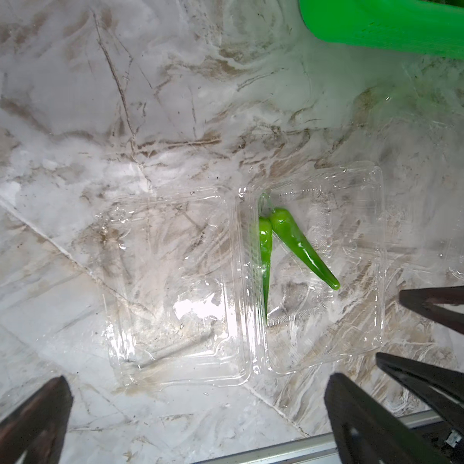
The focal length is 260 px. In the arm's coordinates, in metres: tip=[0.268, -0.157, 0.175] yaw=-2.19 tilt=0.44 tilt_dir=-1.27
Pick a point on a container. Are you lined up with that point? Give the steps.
Container: at (176, 266)
Going straight down, the gripper lands at: (153, 274)
Error right in the picture ≈ 0.023 m
Error up in the picture ≈ 0.006 m
Picture right, in the arm's axes = (cos(yaw), sin(yaw)) = (cos(-2.19), sin(-2.19)) = (-0.580, -0.814)
Picture up, in the arm's axes = (-sin(yaw), cos(yaw)) = (0.814, -0.580)
Move = error right · picture right + error up · picture up = 0.023 · (-0.580, -0.814) + 0.006 · (0.814, -0.580) = (-0.008, -0.022) m
Target = tip + move = (0.268, -0.157) + (-0.008, -0.022) = (0.260, -0.179) m
Length of the move = √((-0.008)² + (-0.022)²) = 0.023 m
Lined up (within 0.02 m)? 0.023 ≥ 0.02, so no
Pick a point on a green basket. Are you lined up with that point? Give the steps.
Green basket: at (418, 26)
Going straight down, the gripper lands at: (153, 274)
Error right in the picture ≈ 0.187 m
Error up in the picture ≈ 0.184 m
Picture right, in the arm's axes = (cos(yaw), sin(yaw)) = (cos(-2.19), sin(-2.19)) = (-0.580, -0.814)
Picture up, in the arm's axes = (-sin(yaw), cos(yaw)) = (0.814, -0.580)
Move = error right · picture right + error up · picture up = 0.187 · (-0.580, -0.814) + 0.184 · (0.814, -0.580) = (0.041, -0.259) m
Target = tip + move = (0.268, -0.157) + (0.041, -0.259) = (0.309, -0.416) m
Length of the move = √(0.041² + (-0.259)²) = 0.262 m
Lined up (within 0.02 m)? 0.262 ≥ 0.02, so no
